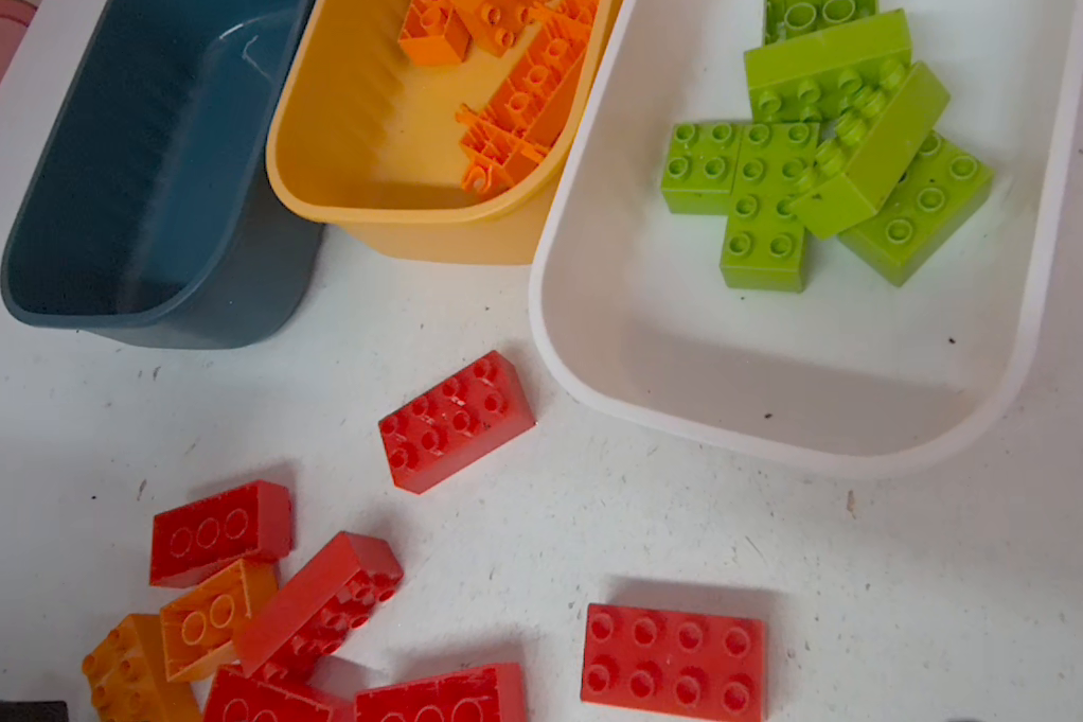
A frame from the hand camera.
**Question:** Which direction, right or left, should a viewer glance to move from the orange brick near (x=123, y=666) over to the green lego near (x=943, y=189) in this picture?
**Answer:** right

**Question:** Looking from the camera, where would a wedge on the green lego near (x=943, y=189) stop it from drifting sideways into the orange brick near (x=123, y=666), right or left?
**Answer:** left

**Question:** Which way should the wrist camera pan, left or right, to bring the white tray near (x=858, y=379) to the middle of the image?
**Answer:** right

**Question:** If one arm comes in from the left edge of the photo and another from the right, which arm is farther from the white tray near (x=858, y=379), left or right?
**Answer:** left

